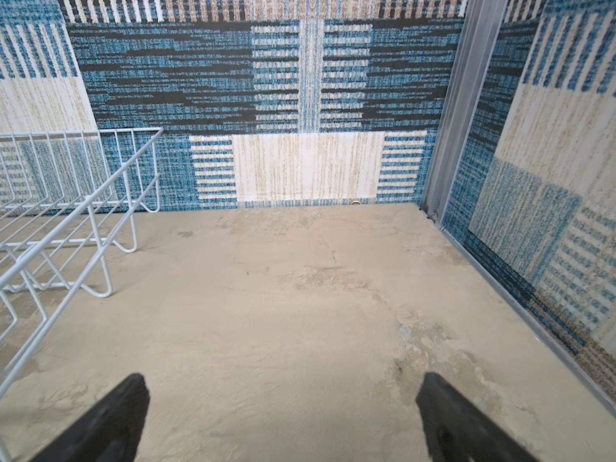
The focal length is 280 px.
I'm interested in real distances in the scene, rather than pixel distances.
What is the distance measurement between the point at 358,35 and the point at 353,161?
17.3cm

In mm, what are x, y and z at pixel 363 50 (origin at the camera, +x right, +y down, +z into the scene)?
(79, -247, 422)

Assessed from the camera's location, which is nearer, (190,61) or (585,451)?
(585,451)

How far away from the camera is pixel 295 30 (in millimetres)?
399

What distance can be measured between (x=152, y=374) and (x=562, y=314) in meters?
0.415

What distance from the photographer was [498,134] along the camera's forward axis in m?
0.403

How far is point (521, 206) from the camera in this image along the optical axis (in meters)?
0.370

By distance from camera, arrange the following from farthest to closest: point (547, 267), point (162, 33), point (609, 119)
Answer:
point (162, 33) → point (547, 267) → point (609, 119)

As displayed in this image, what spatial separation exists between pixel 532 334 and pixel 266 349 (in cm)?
24.8

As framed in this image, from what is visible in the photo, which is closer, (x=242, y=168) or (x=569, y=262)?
(x=569, y=262)

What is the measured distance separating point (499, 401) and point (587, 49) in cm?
31.4

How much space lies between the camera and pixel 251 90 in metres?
0.427

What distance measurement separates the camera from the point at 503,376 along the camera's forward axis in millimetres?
243

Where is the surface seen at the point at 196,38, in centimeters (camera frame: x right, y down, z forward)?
(-16.0, -25.5, 38.6)

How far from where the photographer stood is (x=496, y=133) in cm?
40.7

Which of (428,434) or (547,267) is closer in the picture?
(428,434)

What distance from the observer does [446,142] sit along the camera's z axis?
471mm

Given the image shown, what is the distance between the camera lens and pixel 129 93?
1.326ft

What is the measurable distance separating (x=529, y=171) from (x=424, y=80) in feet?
0.640

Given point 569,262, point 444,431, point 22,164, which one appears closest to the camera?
point 444,431

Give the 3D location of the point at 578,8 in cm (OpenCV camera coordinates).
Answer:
(26.0, -20.2, 29.8)

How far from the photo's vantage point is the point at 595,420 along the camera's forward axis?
0.725ft

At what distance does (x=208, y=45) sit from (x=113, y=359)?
1.279 feet
